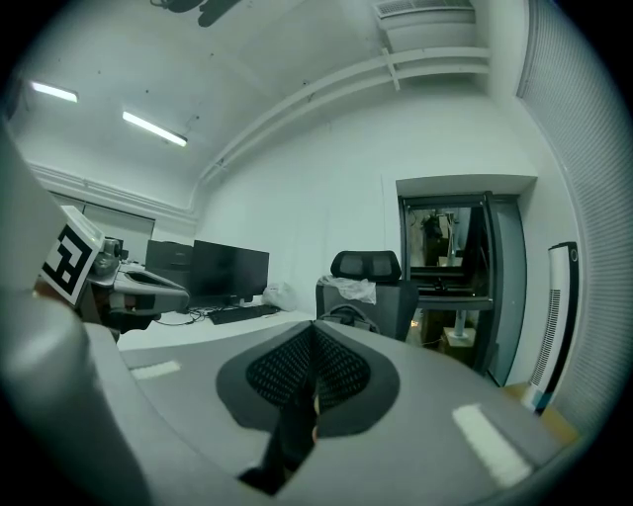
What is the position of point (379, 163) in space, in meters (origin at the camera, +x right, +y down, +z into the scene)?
(0.498, -0.658, 1.006)

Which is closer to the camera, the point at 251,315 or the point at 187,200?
the point at 251,315

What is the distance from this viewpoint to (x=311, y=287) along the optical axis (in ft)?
3.844

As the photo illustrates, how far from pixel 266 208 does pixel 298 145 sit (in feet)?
2.789

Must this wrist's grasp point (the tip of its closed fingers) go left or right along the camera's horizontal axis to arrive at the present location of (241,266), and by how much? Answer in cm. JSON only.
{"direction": "left", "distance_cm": 51.4}

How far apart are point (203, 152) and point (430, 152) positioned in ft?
11.918

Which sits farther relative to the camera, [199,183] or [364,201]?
[199,183]

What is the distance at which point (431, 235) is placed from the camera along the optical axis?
1113 millimetres

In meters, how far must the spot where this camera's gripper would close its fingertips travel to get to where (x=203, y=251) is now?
0.945

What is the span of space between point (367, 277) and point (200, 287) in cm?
95.5

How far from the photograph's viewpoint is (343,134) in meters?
1.244

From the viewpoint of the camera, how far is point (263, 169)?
74.40 inches

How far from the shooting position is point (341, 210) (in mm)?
1129

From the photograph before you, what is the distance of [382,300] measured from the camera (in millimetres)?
639

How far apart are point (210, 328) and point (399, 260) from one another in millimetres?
1106

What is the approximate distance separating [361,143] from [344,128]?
0.332 m

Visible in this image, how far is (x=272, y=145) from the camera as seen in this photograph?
1.928 m

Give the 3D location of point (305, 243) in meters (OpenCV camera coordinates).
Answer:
(-0.080, -0.049, 1.277)

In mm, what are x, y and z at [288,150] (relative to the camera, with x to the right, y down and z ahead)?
(-327, -1240, 1673)

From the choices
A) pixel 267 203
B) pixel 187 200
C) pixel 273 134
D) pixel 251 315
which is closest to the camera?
pixel 251 315

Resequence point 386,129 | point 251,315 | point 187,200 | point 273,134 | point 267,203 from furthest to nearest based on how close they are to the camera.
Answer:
point 187,200 > point 273,134 > point 267,203 > point 386,129 > point 251,315

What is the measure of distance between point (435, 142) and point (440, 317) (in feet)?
5.622

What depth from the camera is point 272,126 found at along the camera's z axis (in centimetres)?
148.3

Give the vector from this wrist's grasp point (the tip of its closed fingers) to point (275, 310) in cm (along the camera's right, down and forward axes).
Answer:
(-27.6, 39.5, 92.0)

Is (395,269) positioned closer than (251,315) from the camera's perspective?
Yes

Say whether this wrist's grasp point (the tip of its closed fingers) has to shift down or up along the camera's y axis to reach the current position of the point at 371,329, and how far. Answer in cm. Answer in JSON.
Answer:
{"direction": "down", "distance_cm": 23.2}

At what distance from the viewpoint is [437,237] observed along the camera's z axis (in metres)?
1.118
